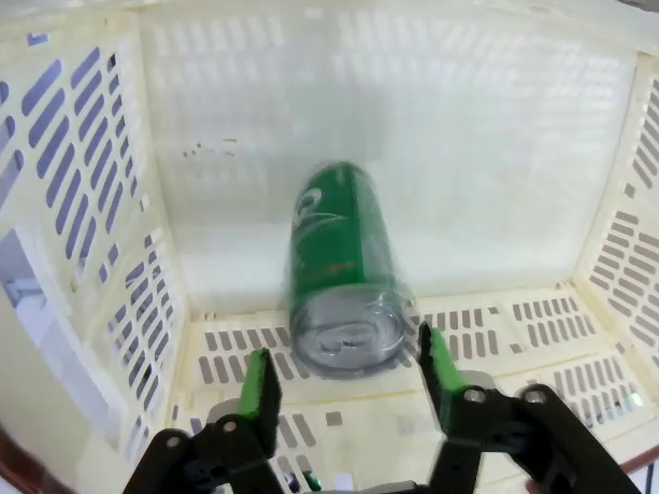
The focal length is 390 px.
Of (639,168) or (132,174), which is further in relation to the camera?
(639,168)

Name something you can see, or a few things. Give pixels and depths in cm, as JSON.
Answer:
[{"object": "cream-white slotted plastic shopping basket", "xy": [416, 129], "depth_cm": 24.3}, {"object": "slim green metal can", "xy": [337, 248], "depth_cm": 16.6}]

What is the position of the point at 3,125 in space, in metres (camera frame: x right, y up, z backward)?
(-0.101, 0.038, -0.086)

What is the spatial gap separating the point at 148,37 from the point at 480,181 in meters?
0.242

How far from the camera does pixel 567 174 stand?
0.273 m

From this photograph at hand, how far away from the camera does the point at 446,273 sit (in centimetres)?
31.5

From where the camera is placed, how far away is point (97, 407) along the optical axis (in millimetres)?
137

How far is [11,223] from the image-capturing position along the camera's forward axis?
0.306 ft

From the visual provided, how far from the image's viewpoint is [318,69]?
0.708 ft

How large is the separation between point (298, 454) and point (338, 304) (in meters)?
0.126

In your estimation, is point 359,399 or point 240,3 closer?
point 240,3

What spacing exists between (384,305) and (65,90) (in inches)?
6.08

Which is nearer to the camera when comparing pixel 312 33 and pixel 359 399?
pixel 312 33

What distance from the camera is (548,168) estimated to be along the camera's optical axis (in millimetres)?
268

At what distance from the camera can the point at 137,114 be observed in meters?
0.203

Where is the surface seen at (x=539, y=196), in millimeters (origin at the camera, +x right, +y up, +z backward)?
(168, 41, -281)

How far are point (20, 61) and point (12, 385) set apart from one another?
0.339 feet

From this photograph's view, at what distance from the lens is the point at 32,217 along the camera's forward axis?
10.6 centimetres
